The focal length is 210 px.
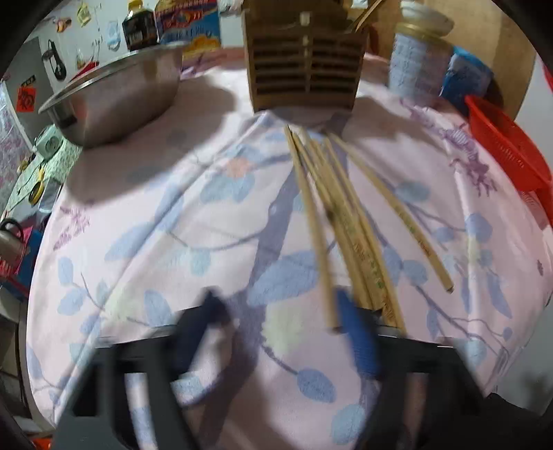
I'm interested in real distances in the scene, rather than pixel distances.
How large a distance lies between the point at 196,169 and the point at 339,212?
0.433 feet

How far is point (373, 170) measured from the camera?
0.182 m

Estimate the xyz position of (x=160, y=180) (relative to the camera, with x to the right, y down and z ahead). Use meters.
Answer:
(-0.111, -0.052, 0.176)

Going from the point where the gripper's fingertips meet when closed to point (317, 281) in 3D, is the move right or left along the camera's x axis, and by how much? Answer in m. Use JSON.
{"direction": "right", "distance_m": 0.025}

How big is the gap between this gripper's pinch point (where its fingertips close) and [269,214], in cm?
5.6

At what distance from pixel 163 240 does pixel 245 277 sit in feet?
0.233

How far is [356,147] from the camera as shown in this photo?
200 mm

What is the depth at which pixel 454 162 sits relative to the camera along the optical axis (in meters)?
0.204

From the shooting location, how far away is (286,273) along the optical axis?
0.430 feet

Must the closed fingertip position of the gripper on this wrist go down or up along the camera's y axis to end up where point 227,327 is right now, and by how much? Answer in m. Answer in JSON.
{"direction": "down", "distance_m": 0.019}

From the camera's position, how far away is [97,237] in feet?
0.473

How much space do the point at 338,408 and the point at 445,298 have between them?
4.24 inches

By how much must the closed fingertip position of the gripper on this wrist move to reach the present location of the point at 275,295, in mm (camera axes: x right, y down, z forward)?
(-1, 1, -7)

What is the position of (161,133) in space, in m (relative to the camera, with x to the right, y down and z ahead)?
(-0.149, -0.132, 0.223)

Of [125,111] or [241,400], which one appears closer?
[241,400]

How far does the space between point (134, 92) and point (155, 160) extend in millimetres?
109

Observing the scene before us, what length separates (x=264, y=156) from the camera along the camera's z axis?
18.9cm

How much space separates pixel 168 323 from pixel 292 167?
156 mm

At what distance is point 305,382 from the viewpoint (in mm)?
96

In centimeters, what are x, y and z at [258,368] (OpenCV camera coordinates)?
(-1.1, 7.3, 10.1)

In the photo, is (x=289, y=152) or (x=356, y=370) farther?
(x=289, y=152)

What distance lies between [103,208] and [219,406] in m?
0.203

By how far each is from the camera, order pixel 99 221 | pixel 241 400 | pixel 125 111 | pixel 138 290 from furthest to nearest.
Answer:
pixel 125 111
pixel 99 221
pixel 138 290
pixel 241 400

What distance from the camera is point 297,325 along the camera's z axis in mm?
114

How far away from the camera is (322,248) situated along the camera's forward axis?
0.140 meters

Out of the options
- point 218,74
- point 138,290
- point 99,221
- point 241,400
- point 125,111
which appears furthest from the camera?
point 218,74
